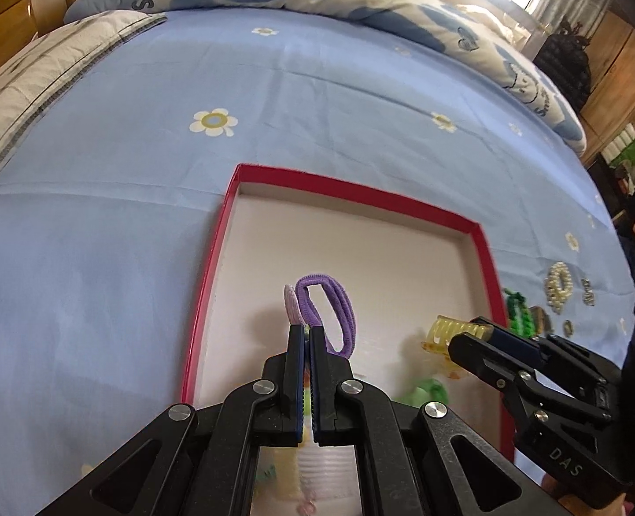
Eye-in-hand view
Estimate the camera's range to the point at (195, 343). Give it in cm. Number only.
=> 12.0
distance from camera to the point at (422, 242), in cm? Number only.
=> 21.7
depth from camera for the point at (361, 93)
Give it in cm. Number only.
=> 31.3
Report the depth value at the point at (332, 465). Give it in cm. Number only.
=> 12.1
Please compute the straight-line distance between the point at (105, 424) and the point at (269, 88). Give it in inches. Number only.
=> 13.6
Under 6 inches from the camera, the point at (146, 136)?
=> No
